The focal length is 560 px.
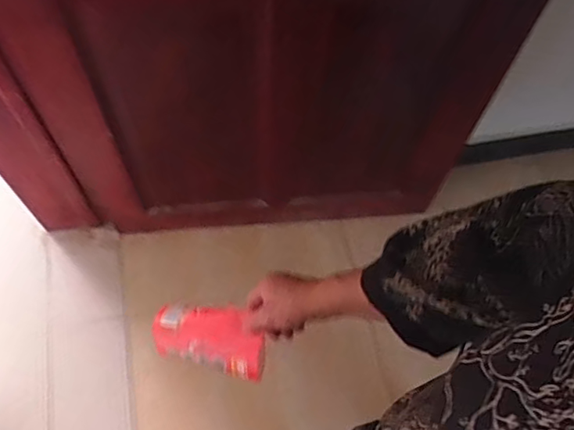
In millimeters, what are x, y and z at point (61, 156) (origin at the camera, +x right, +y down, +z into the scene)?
(-469, -121, 1166)

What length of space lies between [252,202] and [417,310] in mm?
913

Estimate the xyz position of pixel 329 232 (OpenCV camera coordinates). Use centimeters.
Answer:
(11.6, 4.8, 152.5)

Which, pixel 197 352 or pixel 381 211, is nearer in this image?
pixel 197 352

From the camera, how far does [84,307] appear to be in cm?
141.0

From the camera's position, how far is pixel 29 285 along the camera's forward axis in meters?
1.409

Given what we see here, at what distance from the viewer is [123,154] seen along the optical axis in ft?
3.925

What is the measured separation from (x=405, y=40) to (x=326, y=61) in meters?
0.181

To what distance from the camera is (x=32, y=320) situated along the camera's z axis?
1380mm

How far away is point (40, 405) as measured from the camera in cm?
134.4

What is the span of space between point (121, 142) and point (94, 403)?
25.82 inches

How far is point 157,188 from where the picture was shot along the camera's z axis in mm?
1364

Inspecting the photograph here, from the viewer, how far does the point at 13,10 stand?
787 millimetres

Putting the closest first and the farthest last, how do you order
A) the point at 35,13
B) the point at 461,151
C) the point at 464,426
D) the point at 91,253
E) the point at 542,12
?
the point at 464,426
the point at 35,13
the point at 542,12
the point at 91,253
the point at 461,151

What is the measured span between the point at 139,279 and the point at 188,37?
0.689m

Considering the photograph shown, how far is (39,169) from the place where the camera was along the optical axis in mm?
1201

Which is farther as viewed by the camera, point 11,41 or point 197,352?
point 11,41

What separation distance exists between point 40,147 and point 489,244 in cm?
95.7

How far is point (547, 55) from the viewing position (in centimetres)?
136.5

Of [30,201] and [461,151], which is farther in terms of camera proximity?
[461,151]

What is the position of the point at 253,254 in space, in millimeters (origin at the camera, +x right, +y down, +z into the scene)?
(-89, 105, 1497)

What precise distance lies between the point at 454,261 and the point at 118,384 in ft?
3.709

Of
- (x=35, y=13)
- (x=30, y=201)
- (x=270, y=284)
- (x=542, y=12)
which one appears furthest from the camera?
(x=30, y=201)
